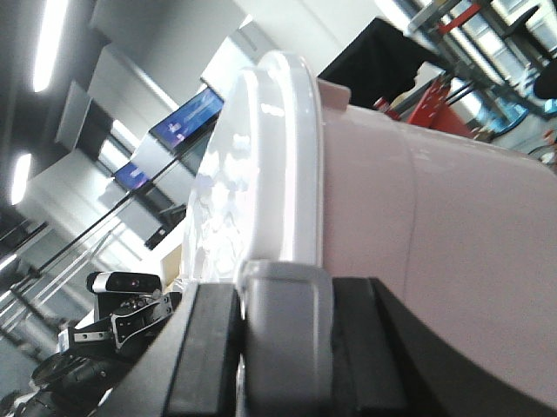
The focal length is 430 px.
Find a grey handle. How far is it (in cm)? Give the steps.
Position in the image: (287, 304)
Edges: (245, 338), (330, 338)
Size in pixels = 330 − 245 = 85 px
Physical size ≈ 1.8 cm
Distance from the camera = focal length × physical size ÷ size in pixels = 430 × 1.8 ÷ 85 = 9.1 cm
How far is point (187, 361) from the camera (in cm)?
7.8
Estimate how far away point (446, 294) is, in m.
0.131
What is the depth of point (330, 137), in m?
0.153
